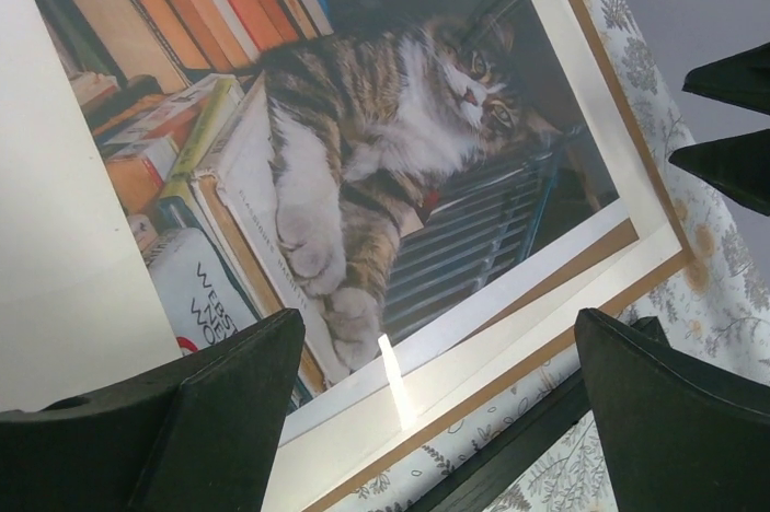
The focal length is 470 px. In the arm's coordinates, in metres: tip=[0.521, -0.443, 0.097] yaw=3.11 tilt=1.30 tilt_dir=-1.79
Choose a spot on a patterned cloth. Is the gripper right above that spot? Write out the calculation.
Patterned cloth: pixel (711, 304)
Spot straight below the gripper: (347, 347)
Gap right in the image: about 0.316 m
Gap up in the image: about 0.068 m
Image right, in the arm's axes = (cos(yaw), sin(yaw)) = (cos(3.11), sin(3.11)) = (-1.000, 0.032)
Image up, in the arm's axes = (-sin(yaw), cos(yaw)) = (-0.032, -1.000)
Move = gap right * image right + gap up * image up = 0.316 * (-1.000, 0.032) + 0.068 * (-0.032, -1.000) = (-0.318, -0.058) m
Goal = tip + move = (0.521, -0.443) + (-0.318, -0.058) = (0.203, -0.501) m
Length of the move = sqrt((-0.318)^2 + (-0.058)^2) = 0.323 m
Lined up (within 0.02 m)? 0.323 >= 0.02, so no
